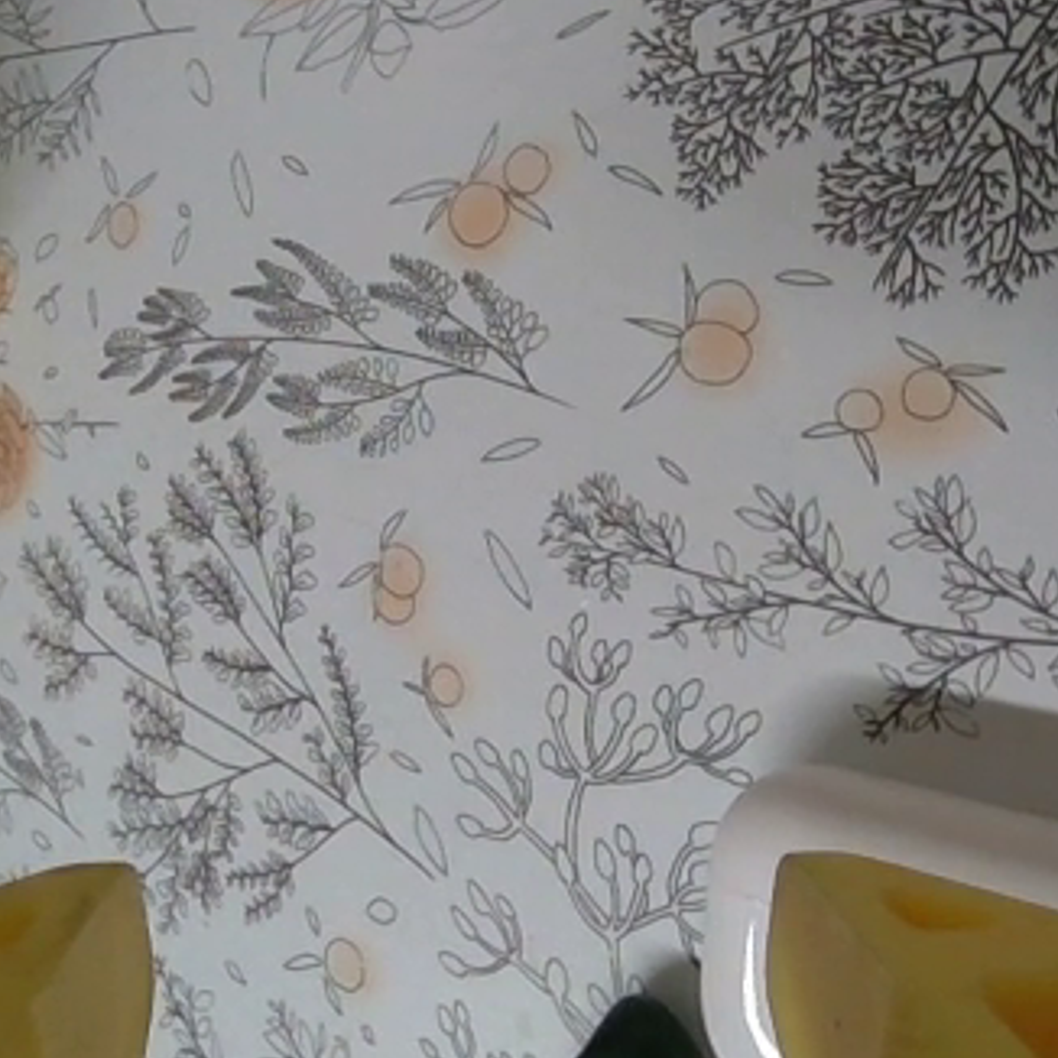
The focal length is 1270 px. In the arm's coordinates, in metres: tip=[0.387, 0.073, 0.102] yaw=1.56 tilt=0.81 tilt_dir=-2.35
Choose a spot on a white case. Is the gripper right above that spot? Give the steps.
White case: at (955, 829)
Spot straight below the gripper: (837, 761)
Gap right in the image ≈ 0.015 m
Gap up in the image ≈ -0.006 m
Image right, in the arm's axes = (cos(yaw), sin(yaw)) = (cos(1.56), sin(1.56)) = (0.011, 1.000)
Image up, in the arm's axes = (-sin(yaw), cos(yaw)) = (-1.000, 0.011)
Move = gap right × image right + gap up × image up = 0.015 × (0.011, 1.000) + (-0.006) × (-1.000, 0.011) = (0.006, 0.015) m
Goal = tip + move = (0.387, 0.073) + (0.006, 0.015) = (0.393, 0.088) m
Length of the move = √(0.006² + 0.015²) = 0.016 m
Lined up (within 0.02 m)? 0.016 < 0.02, so yes
